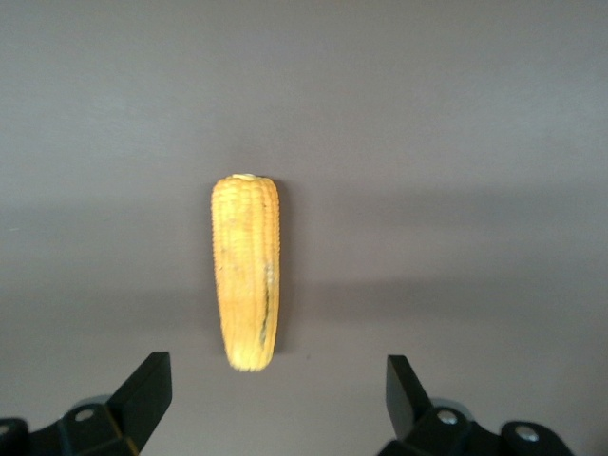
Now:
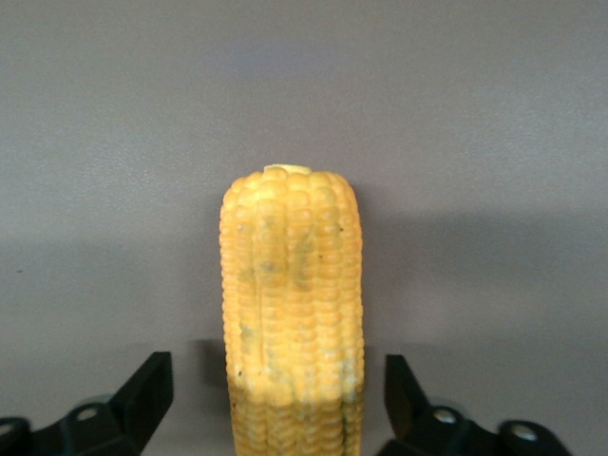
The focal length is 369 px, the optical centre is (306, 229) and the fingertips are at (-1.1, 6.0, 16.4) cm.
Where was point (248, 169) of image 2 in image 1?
[227, 170]
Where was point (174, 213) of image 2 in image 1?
[188, 192]
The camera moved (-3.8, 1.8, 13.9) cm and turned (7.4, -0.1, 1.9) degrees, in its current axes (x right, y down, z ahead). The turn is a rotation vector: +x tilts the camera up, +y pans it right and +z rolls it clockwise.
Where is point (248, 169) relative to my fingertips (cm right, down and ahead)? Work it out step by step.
Same point in image 1: (227, 170)
Lens distortion: small
Without the rotation = (227, 170) rotated by (-7.4, 0.1, -1.9) degrees = (227, 221)
Disparity in y = 221 − 169 = 52 px
Pixels from centre = 221 − 229 = -8 px
Depth = (focal length × move down − pixels from centre × move ahead) ÷ disparity = (369 × 1.8 − (-8) × 13.9) ÷ 52 = (664.2 − (-111.2)) ÷ 52 = 775.4 ÷ 52 = 14.9 cm
Right of the camera = (x − centre x) × depth ÷ focal length = (248 − 306) × 14.9 ÷ 369 = -2.3 cm
Down from the camera = (y − centre y) × depth ÷ focal length = (169 − 229) × 14.9 ÷ 369 = -2.4 cm
From the fingertips = (right, down, depth) − fingertips = (-2.3, -2.4, 14.9) − (-1.1, 6.0, 16.4) = (-1.2, -8.4, -1.5) cm
Would closing now pinch that exact spot? no
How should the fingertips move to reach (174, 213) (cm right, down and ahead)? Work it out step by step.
Same point in image 1: (188, 192)
Lens distortion: small
Without the rotation = (188, 192) rotated by (-7.4, 0.1, -1.9) degrees = (189, 244)
Disparity in y = 244 − 213 = 31 px
Pixels from centre = 244 − 229 = 15 px
Depth = (focal length × move down − pixels from centre × move ahead) ÷ disparity = (369 × 1.8 − 15 × 13.9) ÷ 31 = (664.2 − 208.5) ÷ 31 = 455.7 ÷ 31 = 14.7 cm
Right of the camera = (x − centre x) × depth ÷ focal length = (174 − 306) × 14.7 ÷ 369 = -5.3 cm
Down from the camera = (y − centre y) × depth ÷ focal length = (213 − 229) × 14.7 ÷ 369 = -0.6 cm
From the fingertips = (right, down, depth) − fingertips = (-5.3, -0.6, 14.7) − (-1.1, 6.0, 16.4) = (-4.2, -6.6, -1.7) cm
Would closing now pinch that exact spot? no
